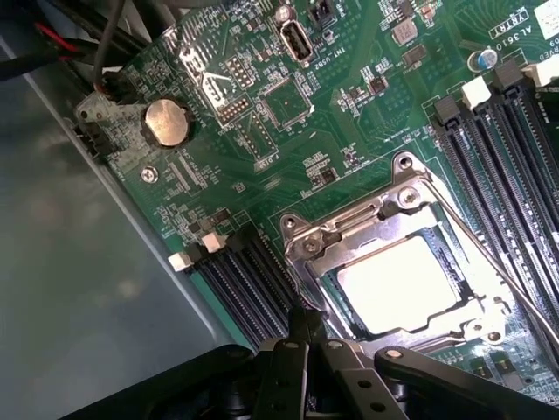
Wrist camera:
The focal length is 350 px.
**Between the motherboard @ column 263, row 115 and the socket @ column 397, row 263, what's the distance? Use a full sentence.**
The segment joining the motherboard @ column 263, row 115 and the socket @ column 397, row 263 has a length of 8.6 cm.

**Please report the distance between the lens and the motherboard @ column 263, row 115. Use a full sentence.**
The picture puts the motherboard @ column 263, row 115 at a depth of 14.5 cm.

**what depth is the cpu @ column 397, row 283 at
Use a full sentence.**
In camera coordinates, the cpu @ column 397, row 283 has a depth of 15.2 cm.

**Report the depth value at the socket @ column 397, row 263. Use a full sentence.**
The socket @ column 397, row 263 lies at roughly 14.9 cm from the camera.

